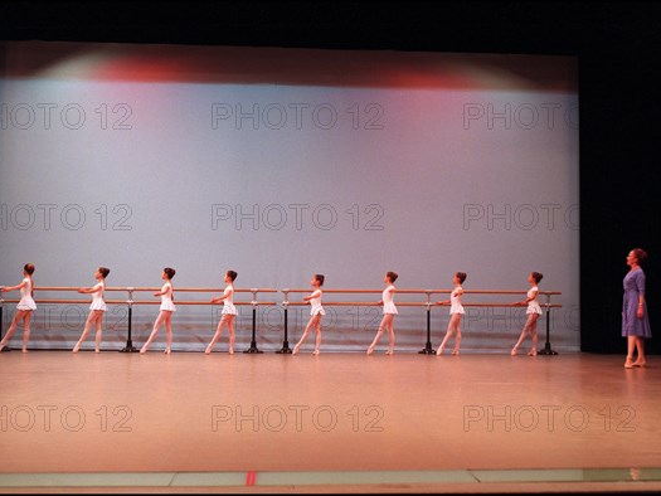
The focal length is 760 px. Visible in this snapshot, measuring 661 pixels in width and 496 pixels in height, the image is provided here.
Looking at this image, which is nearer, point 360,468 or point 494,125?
point 360,468

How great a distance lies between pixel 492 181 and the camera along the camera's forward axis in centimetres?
1215

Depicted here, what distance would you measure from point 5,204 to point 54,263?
3.86ft

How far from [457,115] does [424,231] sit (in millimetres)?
1962

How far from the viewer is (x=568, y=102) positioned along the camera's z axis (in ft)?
40.4

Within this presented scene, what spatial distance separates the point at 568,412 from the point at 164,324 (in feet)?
26.6

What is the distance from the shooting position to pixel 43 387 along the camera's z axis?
6.49 m

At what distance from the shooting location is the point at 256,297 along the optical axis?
11.9 meters

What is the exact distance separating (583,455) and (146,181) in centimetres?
947

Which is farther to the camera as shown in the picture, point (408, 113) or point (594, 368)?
point (408, 113)

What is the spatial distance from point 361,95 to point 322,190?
5.55 ft

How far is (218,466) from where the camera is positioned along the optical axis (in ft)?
11.4

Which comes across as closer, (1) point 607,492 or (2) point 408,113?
(1) point 607,492

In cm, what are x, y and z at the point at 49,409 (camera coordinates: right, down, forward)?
(-189, 109, 511)

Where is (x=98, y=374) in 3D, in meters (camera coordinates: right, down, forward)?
(-2.34, 1.28, 7.66)

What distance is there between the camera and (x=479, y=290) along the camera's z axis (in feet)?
39.3

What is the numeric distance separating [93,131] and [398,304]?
5.50 m

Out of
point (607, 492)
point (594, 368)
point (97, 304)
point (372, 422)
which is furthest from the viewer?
point (97, 304)

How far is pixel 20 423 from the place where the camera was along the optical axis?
14.8 ft

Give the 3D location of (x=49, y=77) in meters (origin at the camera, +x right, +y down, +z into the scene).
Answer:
(-4.43, -2.69, 11.96)

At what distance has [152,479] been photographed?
3.19 meters

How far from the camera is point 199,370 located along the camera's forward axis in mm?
8282

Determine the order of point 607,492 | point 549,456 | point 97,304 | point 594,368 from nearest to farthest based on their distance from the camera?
point 607,492, point 549,456, point 594,368, point 97,304
